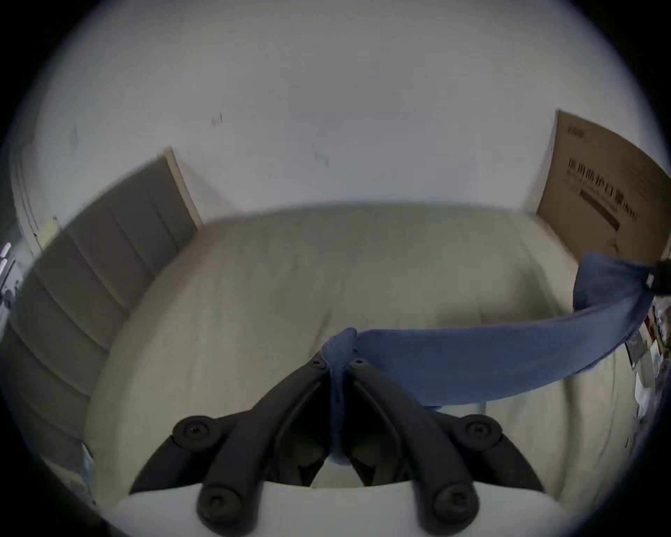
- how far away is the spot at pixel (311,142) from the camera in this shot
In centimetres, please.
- roughly 52.3 centimetres
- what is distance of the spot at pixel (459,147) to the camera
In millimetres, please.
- roughly 468 millimetres
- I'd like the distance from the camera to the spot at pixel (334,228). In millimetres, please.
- roughly 532 millimetres
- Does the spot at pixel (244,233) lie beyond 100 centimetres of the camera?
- no
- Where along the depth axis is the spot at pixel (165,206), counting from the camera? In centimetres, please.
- roughly 53.7 centimetres
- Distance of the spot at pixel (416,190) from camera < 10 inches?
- no
